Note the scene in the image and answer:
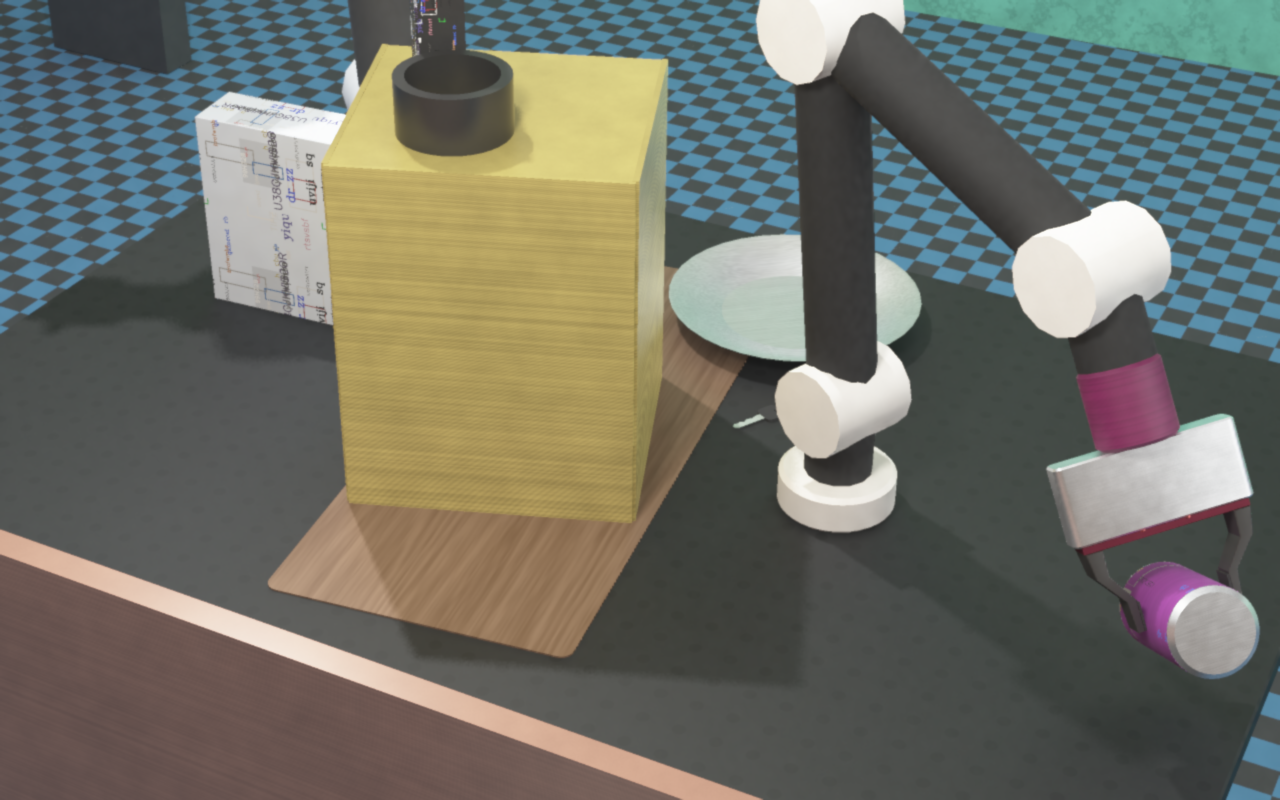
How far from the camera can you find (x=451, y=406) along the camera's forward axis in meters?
1.76

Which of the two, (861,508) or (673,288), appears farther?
(673,288)

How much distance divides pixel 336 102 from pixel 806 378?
288.5 cm

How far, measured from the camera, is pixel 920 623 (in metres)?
1.70

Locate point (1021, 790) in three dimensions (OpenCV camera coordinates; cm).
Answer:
(27.3, 27.9, 154.0)

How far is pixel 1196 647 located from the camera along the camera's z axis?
1.50 meters

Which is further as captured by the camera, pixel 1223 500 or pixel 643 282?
pixel 643 282

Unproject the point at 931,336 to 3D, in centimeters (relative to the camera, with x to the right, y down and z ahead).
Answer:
(28.0, -6.1, 206.7)

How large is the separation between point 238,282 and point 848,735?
0.82 m

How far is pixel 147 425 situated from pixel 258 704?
68.0 cm

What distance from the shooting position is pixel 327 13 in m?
4.85

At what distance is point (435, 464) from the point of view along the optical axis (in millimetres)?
1793

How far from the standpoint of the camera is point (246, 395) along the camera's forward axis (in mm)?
1967

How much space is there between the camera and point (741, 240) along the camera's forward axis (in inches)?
85.60

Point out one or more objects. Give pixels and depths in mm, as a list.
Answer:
- can (1193, 620): 1497 mm

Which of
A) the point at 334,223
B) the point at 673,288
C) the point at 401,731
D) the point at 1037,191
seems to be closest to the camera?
the point at 401,731

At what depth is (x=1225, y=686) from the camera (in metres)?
1.64

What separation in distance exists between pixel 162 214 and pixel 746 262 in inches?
84.28
